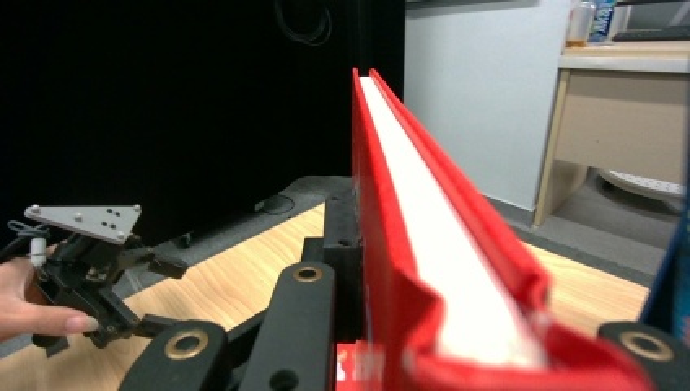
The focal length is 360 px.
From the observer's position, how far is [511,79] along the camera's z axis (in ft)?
4.591

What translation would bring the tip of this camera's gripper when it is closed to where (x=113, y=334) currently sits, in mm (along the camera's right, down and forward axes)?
(-211, 115, 195)

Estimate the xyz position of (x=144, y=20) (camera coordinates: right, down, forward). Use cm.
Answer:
(-64.0, -56.2, 112.3)

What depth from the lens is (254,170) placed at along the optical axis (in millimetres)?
1650

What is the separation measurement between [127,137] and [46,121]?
222 millimetres

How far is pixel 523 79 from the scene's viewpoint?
1369 mm

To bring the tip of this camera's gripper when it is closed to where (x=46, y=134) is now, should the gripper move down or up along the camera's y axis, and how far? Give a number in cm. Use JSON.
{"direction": "up", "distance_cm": 19.3}

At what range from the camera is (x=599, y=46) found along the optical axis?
1226 mm

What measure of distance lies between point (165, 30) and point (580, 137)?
1.527m

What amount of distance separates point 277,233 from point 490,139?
128.0 cm

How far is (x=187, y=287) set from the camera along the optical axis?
47.3 cm

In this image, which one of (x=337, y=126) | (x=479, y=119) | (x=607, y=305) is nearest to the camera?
(x=607, y=305)

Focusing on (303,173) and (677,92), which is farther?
(303,173)

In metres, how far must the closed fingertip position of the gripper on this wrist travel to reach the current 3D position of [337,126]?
1.649

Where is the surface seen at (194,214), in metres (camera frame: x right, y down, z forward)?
(-0.647, 0.081, 1.529)

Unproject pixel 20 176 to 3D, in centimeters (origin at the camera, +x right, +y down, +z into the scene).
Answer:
(-98.1, -5.7, 106.3)

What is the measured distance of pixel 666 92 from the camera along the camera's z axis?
3.580 feet

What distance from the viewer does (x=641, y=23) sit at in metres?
1.529

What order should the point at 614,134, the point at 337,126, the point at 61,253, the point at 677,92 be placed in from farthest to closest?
the point at 337,126 → the point at 614,134 → the point at 677,92 → the point at 61,253

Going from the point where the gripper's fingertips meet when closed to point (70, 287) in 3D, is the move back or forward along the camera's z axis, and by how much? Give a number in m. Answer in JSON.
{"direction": "forward", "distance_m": 0.194}

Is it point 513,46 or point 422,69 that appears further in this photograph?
point 422,69

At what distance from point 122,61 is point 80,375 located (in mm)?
1075

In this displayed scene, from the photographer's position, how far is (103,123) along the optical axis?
1.156 meters

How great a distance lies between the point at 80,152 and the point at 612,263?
1902 mm

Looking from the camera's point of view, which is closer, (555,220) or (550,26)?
(550,26)

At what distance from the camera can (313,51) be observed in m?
1.593

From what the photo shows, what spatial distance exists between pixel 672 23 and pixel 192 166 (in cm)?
206.9
